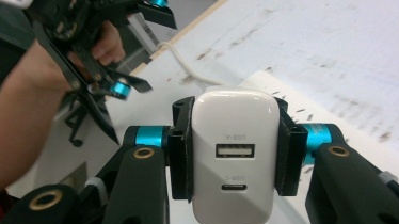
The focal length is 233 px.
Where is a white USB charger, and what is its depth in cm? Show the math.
Location: (236, 160)
Opposite edges: (194, 158), (276, 159)
Size in pixels = sqrt((276 - 194)^2 + (159 - 158)^2) = 82 px
Actual size ≈ 3.2 cm
Depth = focal length * actual size / size in pixels = 233 * 3.2 / 82 = 9.1 cm
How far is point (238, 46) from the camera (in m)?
0.426
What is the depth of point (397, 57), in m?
0.257
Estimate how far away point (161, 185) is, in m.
0.061
